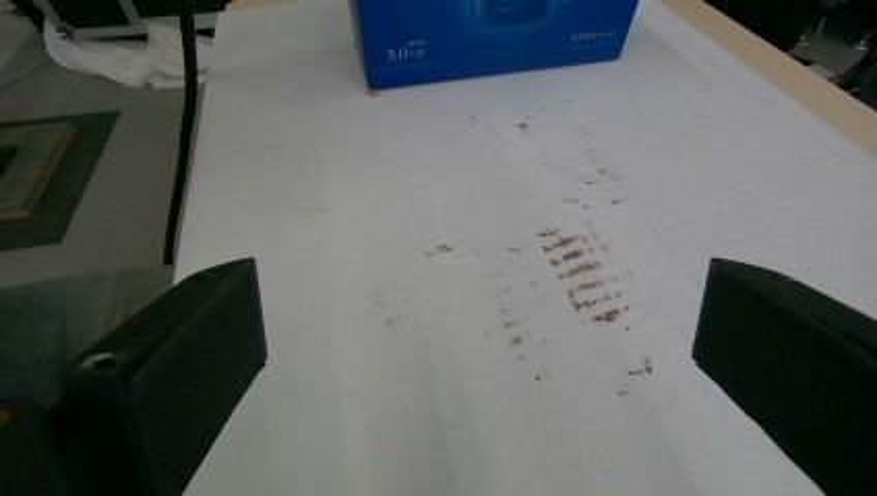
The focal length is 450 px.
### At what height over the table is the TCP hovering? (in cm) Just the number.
12.7

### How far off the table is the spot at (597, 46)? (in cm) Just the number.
1.8

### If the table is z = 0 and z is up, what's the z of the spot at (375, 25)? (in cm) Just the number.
5.7

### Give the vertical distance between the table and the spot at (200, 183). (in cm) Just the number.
0.0

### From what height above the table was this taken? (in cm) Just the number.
21.7

